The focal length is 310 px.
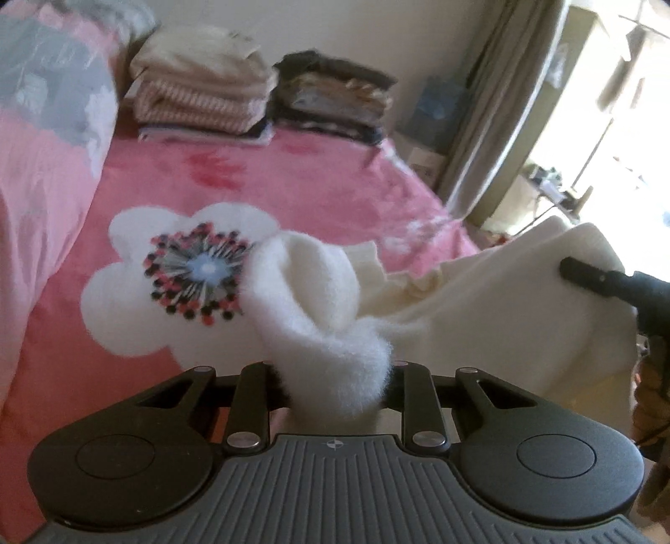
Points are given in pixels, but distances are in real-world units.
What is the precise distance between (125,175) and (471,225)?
1.706m

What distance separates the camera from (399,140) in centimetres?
149.1

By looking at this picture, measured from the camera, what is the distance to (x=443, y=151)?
4.786ft

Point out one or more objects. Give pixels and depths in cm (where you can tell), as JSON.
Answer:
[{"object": "fluffy white garment", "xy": [318, 293]}, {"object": "pink bedspread", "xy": [294, 175], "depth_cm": 48.4}]

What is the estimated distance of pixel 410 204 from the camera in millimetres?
527

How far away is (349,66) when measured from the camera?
0.569 metres

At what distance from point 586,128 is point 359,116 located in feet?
5.534

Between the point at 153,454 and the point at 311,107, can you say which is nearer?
the point at 153,454

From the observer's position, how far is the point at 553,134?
1304mm

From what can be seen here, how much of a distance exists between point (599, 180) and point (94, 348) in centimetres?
238.8

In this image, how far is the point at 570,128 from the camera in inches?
50.51

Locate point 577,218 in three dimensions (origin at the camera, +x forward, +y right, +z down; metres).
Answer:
(1.335, 1.331, -0.299)

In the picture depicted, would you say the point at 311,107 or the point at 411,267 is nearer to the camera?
the point at 411,267

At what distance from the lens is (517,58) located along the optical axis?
960 millimetres

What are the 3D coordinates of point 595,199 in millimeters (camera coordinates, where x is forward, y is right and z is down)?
(1399, 1591, -449)

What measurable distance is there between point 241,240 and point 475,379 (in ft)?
0.979

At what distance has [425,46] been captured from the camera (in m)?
1.181

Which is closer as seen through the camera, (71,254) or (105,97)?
(71,254)
